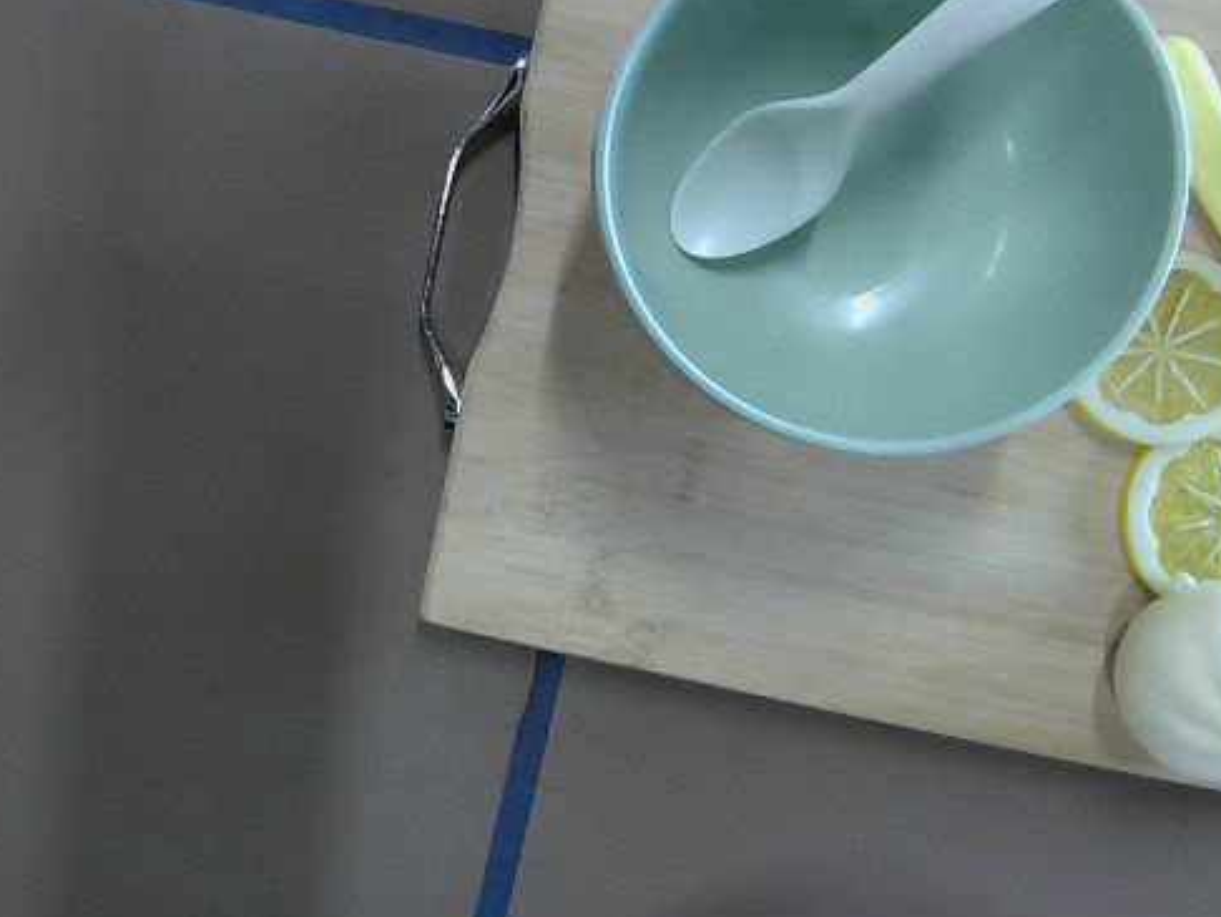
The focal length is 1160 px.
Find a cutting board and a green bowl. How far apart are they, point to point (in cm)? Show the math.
Cutting board: pixel (626, 526), depth ~ 35.4 cm
Green bowl: pixel (988, 257), depth ~ 31.5 cm
Offset in the image plane ~ 12.1 cm
Depth offset = 35.4 - 31.5 = 3.9 cm
Total distance = sqrt(offset in the image plane**2 + depth offset**2) = sqrt(12.1**2 + 3.9**2) = 12.7 cm
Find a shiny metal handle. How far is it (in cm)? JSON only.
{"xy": [503, 111], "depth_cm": 36.1}
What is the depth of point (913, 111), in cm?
32.0
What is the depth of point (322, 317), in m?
0.366
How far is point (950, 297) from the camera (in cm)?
31.8
